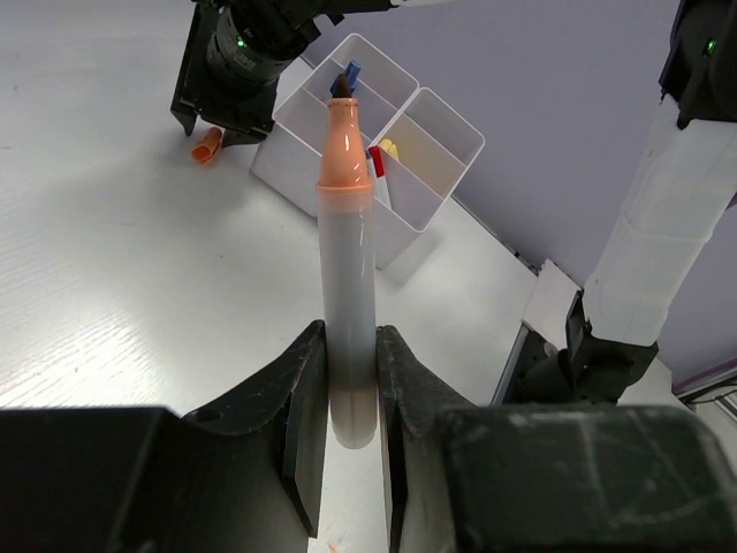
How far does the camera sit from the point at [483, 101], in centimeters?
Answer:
That's 65.7 centimeters.
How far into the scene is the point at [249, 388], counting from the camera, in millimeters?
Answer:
Around 85 millimeters.
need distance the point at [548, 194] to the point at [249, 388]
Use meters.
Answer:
0.674 meters or so.
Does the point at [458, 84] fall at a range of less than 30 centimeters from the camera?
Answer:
No.
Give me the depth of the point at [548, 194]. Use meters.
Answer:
That's 0.675 meters.
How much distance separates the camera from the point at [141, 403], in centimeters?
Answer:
Depth: 28.8 centimeters.
